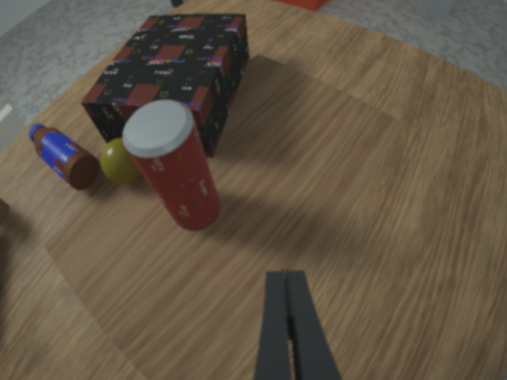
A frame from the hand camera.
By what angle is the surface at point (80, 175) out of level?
90°
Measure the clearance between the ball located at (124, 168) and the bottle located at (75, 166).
0.6 in
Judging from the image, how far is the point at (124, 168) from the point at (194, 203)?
4.1 in
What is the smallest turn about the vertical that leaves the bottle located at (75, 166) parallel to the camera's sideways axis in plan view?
31°
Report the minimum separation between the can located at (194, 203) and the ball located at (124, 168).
1.9 in
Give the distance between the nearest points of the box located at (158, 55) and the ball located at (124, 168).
0.4 in
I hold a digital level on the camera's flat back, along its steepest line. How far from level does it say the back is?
30°
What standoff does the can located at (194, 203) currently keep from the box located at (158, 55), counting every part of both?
1.5 in
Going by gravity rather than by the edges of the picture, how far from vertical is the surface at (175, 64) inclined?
90°
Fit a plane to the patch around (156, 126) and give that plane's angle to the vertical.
90°
